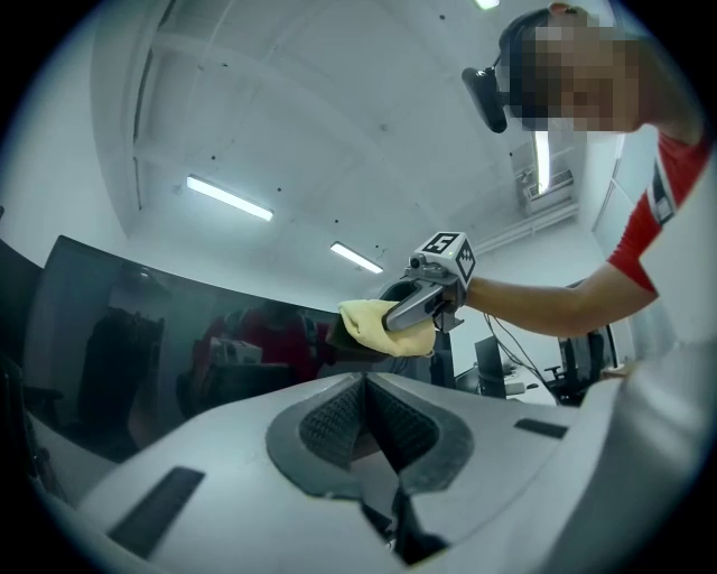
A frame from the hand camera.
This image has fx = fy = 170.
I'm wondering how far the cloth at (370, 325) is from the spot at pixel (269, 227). 328 centimetres.
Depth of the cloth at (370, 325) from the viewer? 19 centimetres.
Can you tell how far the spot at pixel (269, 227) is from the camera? 277 centimetres.
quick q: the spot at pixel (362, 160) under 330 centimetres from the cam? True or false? True.
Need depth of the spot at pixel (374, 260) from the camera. 400 centimetres.
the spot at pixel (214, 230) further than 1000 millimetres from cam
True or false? True.
